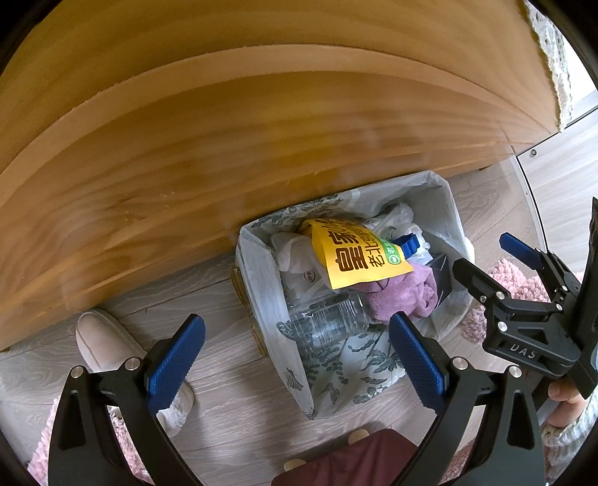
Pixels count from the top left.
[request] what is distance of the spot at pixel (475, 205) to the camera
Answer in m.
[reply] approx. 0.543 metres
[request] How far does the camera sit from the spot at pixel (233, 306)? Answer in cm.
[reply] approx. 35.9 centimetres
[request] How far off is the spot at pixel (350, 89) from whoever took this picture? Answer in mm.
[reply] approx. 61 millimetres
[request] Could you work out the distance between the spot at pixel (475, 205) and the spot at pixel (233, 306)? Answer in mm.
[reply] approx. 724 millimetres
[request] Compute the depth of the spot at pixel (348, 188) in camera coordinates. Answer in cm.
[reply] approx. 19.6 centimetres
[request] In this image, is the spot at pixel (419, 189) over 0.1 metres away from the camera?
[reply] yes
